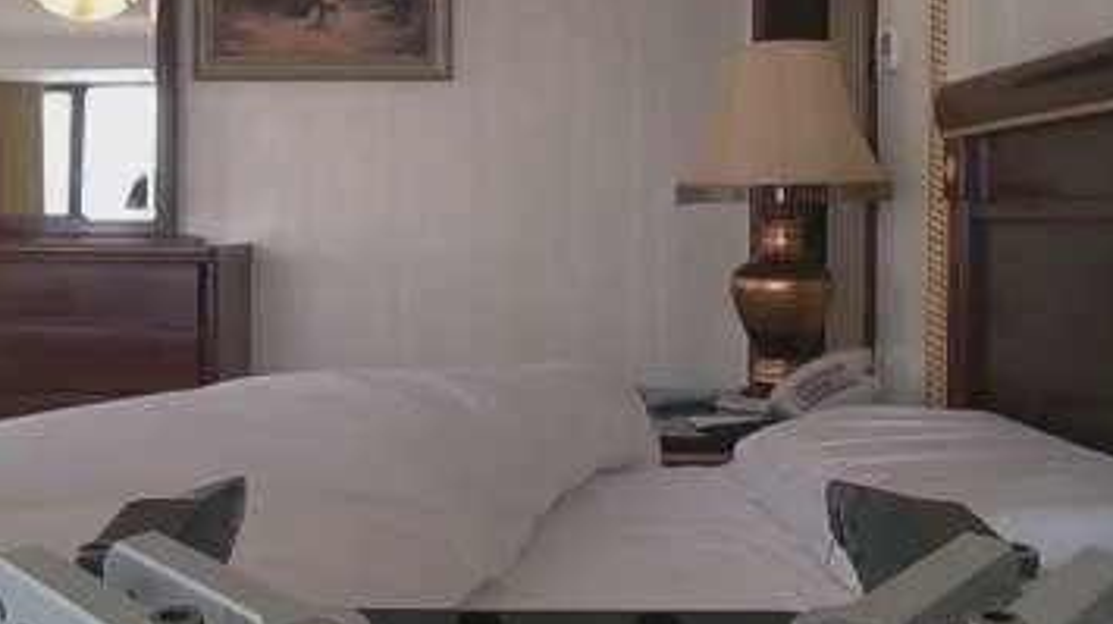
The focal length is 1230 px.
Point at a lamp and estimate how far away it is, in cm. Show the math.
Location: (785, 142)
Edge pixels: (736, 53), (826, 307)
Size in the image = √((826 - 736)² + (307 - 53)²) = 269 px
Real size ≈ 54.8 cm
Depth = focal length × real size / size in the image = 1230 × 54.8 / 269 = 250.6 cm
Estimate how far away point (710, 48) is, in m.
3.806
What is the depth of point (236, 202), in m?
3.798
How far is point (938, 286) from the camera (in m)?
2.205
